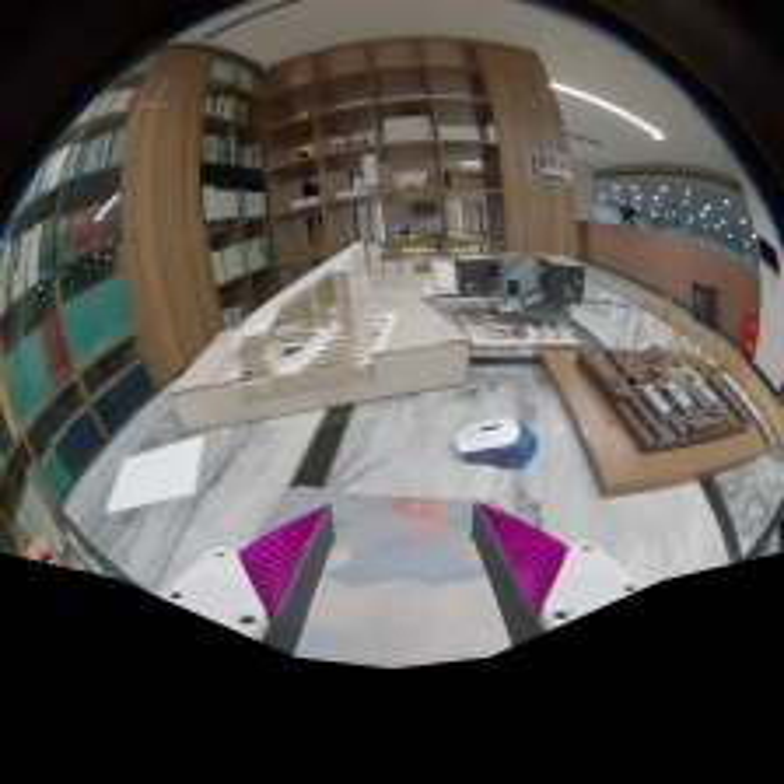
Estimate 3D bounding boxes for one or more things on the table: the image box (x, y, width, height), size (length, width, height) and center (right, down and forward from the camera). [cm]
1. blue and white mouse: [455, 420, 84, 49]; [10.7, 4.9, 3.2]; [13.7, 6.7, 37.3] cm

